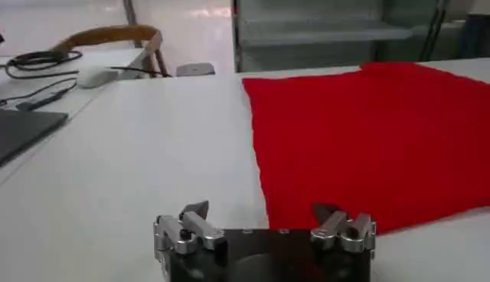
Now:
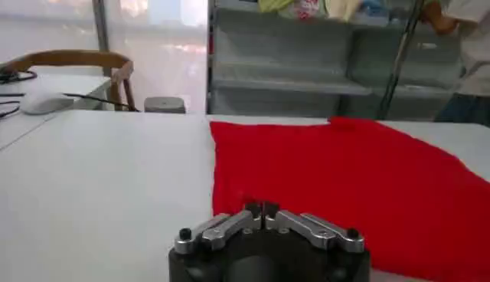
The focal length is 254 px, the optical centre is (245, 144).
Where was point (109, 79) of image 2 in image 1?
[143, 50]
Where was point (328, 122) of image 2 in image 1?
[361, 69]
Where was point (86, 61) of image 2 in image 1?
[120, 36]
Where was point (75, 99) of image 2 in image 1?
[119, 71]
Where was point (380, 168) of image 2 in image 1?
[416, 109]
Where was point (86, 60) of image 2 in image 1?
[120, 35]
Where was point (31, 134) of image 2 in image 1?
[90, 104]
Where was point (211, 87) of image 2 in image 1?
[239, 47]
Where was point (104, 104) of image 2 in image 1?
[142, 74]
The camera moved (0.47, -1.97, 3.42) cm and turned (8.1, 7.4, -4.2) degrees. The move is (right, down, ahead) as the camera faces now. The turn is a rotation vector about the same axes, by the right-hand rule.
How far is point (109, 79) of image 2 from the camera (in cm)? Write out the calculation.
Same point in image 1: (143, 50)
Lens distortion: small
Without the rotation = (143, 50) rotated by (-8.1, -7.4, 4.2) degrees = (114, 76)
Disparity in x = 114 - 109 = 5 px, too small to triangulate
Depth ≈ 86.0 cm
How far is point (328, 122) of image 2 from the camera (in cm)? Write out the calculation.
Same point in image 1: (361, 69)
Lens distortion: small
Without the rotation = (361, 69) rotated by (-8.1, -7.4, 4.2) degrees = (324, 116)
Disparity in y = 116 - 122 = -6 px, too small to triangulate
Depth ≈ 67.2 cm
